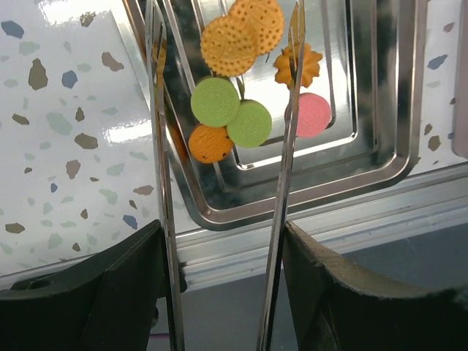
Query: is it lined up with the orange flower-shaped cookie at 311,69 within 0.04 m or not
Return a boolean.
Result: False
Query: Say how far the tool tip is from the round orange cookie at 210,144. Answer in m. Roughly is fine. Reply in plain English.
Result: 0.14 m away.
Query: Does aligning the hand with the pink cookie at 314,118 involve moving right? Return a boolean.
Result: True
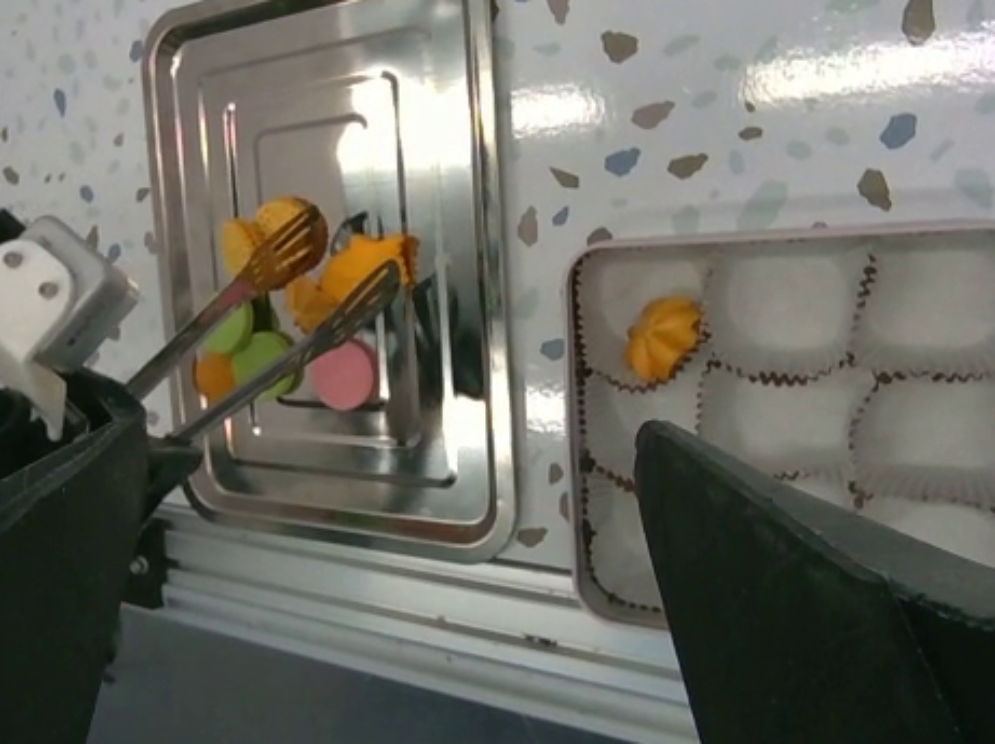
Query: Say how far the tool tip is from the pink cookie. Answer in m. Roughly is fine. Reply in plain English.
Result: 0.37 m away.
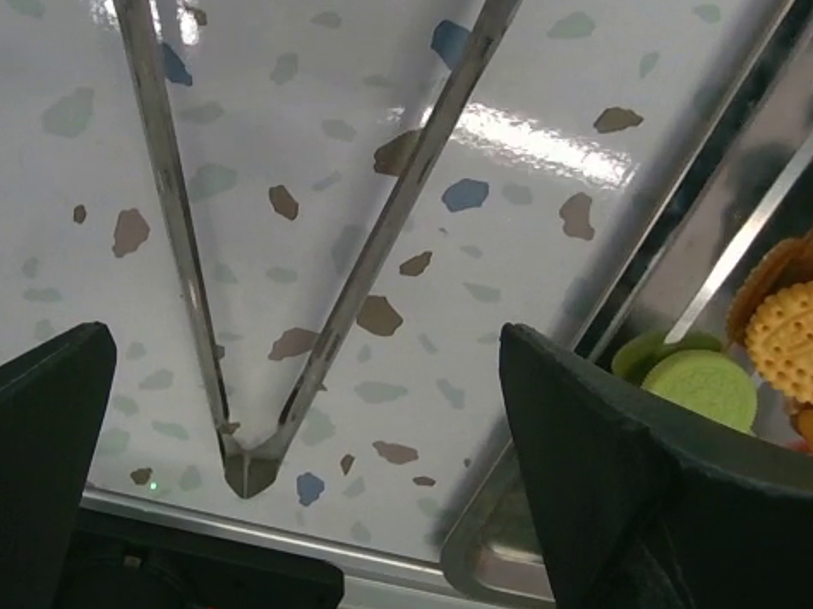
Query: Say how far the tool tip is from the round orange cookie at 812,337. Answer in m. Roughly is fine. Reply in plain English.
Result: 0.20 m away.
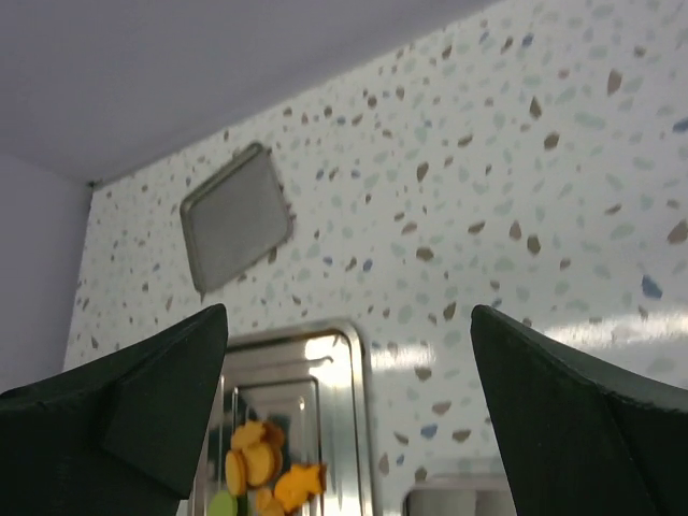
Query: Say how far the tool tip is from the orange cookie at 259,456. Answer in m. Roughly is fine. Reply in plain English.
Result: 0.41 m away.
